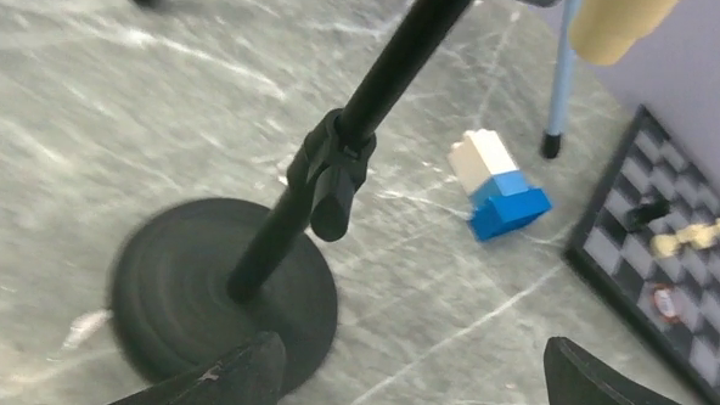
Which way, left or right, should the view swing so the shot moves off the tan microphone at (619, 16) and onto the pole at (404, 46)?
[a] right
[b] left
[b] left
Starting at the pole at (404, 46) in the picture, which horizontal direction leads away from the tan microphone at (619, 16), right or left?
[a] right
[b] left
[b] left
